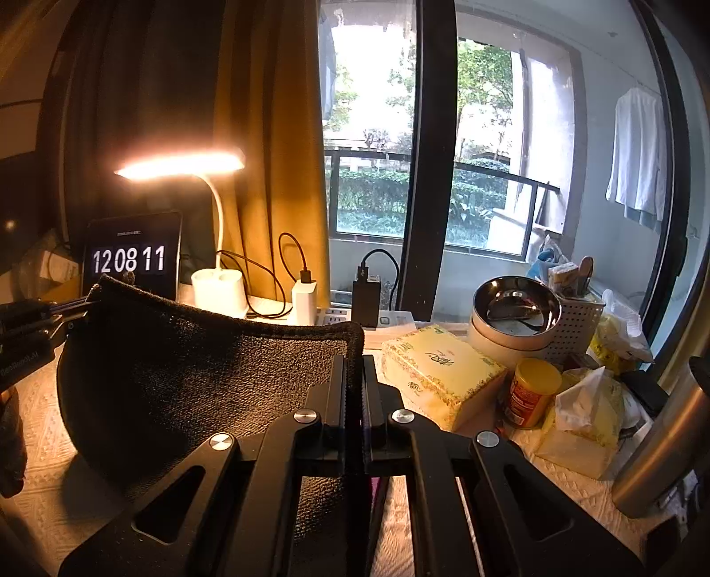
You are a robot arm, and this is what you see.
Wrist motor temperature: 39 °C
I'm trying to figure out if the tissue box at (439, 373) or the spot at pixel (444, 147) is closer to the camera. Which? Pretty sure it's the tissue box at (439, 373).
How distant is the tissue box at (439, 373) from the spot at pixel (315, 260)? Straight line: 0.251 meters.
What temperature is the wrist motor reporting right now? The wrist motor is reporting 39 °C.
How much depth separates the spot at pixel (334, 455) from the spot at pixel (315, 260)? About 0.351 meters.
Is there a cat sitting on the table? No, there isn't.
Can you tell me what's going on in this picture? A black gripper reaches over a cluttered table by a window, with a lit lamp, a digital clock display, a yellow box, a metal bowl and a dark leathery item.
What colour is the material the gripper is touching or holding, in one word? Black
